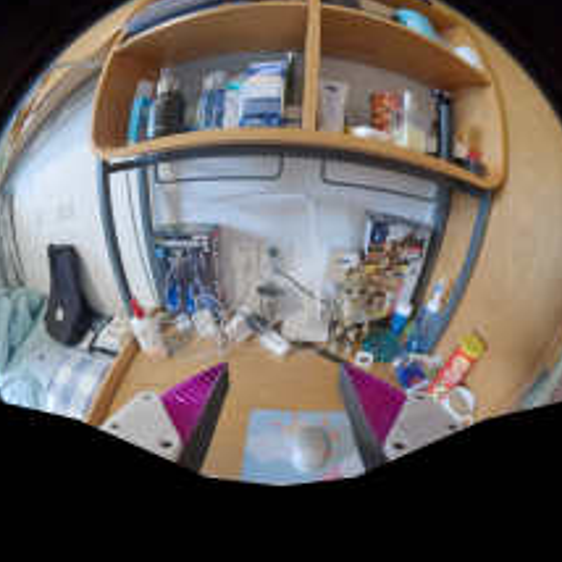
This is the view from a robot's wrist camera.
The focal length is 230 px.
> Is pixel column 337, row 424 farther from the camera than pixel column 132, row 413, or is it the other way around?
pixel column 337, row 424
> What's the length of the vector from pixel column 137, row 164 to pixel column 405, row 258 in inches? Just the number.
29.4
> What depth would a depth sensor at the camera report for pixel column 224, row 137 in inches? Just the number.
10.7
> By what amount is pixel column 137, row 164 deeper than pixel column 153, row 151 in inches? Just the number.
3.9
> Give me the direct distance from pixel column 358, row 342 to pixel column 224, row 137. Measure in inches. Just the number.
25.2
